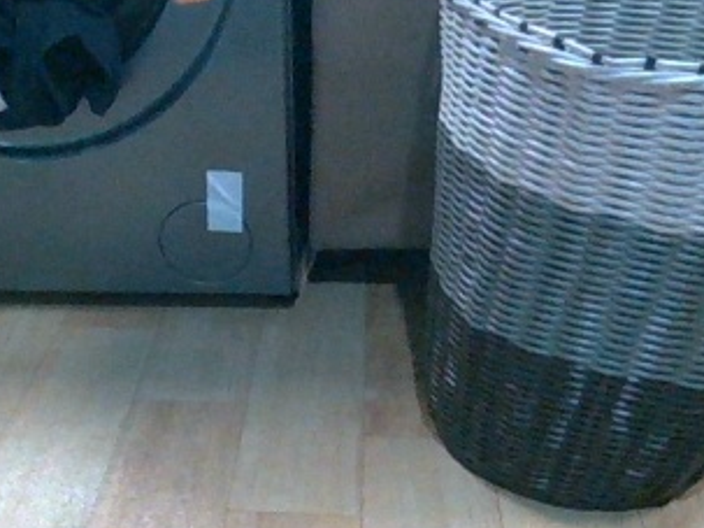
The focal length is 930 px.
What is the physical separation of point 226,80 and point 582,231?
0.45 metres

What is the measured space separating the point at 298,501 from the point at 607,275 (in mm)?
368

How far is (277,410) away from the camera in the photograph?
3.287ft

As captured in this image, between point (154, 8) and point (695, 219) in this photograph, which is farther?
point (154, 8)

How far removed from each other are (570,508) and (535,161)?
0.35 metres

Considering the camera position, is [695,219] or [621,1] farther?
[621,1]

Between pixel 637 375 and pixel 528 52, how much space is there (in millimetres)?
285

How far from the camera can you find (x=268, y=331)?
113.9cm

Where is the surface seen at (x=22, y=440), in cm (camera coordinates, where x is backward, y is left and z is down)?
(-95.1, 35.1, 18.8)

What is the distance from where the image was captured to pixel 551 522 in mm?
878

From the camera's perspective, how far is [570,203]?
750 mm

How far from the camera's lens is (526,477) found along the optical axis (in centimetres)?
89.7

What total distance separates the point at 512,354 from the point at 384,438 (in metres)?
0.20

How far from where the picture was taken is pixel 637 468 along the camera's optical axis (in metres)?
0.86

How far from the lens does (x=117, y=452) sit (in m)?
0.94

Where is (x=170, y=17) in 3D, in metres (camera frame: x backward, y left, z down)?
(-0.986, 0.194, -0.262)

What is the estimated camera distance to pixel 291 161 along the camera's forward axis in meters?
1.09

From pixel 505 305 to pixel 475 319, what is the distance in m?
0.04

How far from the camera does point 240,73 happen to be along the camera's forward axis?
1017mm

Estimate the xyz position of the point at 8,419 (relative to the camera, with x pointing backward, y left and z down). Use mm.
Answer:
(-980, 377, 171)

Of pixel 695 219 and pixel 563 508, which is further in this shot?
pixel 563 508
